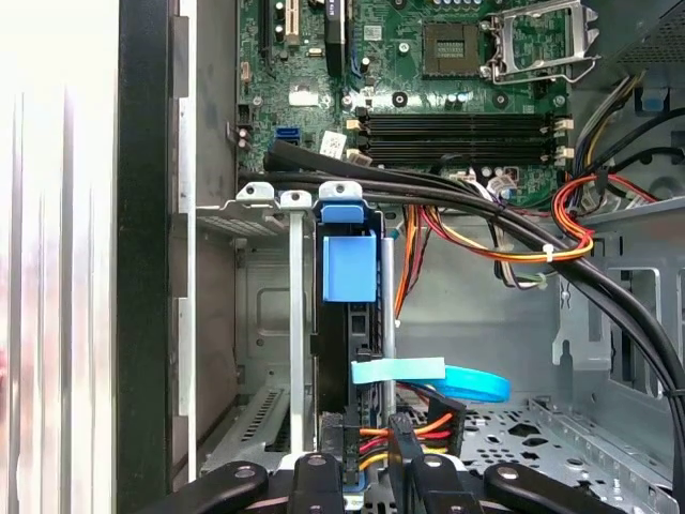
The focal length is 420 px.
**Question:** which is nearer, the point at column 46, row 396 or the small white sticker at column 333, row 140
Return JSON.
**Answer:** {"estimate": "small white sticker at column 333, row 140"}

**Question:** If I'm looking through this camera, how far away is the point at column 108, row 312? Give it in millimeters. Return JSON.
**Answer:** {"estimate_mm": 326}

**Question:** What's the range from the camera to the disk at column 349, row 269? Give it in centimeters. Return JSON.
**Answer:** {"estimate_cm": 16.9}

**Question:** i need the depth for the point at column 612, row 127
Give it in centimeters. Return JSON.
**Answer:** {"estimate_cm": 31.6}

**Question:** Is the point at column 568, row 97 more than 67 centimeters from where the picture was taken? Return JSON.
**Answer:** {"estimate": false}

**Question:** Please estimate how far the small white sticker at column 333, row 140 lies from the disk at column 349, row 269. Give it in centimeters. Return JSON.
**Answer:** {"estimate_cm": 10.3}

